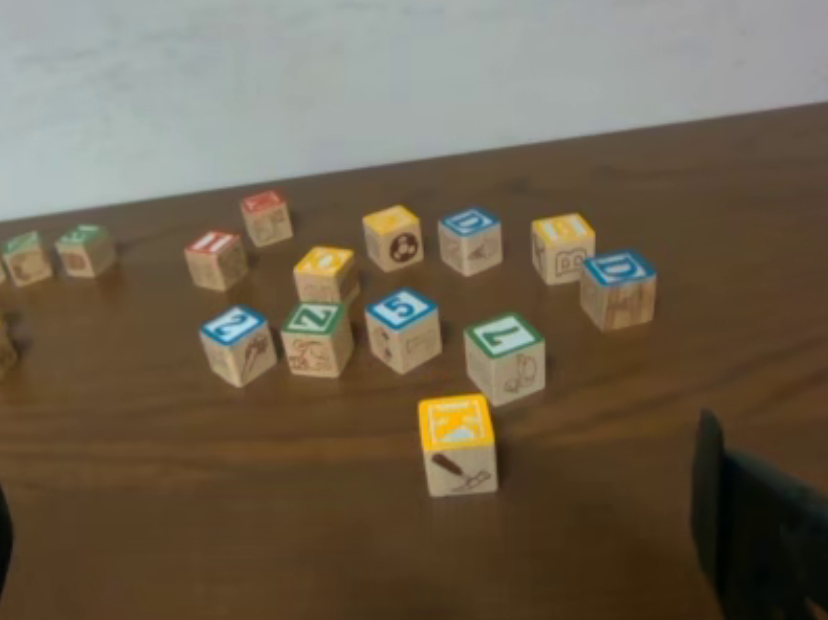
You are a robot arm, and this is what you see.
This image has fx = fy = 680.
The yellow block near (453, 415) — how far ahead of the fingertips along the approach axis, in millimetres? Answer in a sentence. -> Looking down the gripper's axis, the fingertips are behind the yellow block near (453, 415) by 175 millimetres.
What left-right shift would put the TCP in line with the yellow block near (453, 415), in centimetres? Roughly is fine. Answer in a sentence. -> Measured left/right from the fingertips, the yellow block near (453, 415) sits 5 centimetres right.
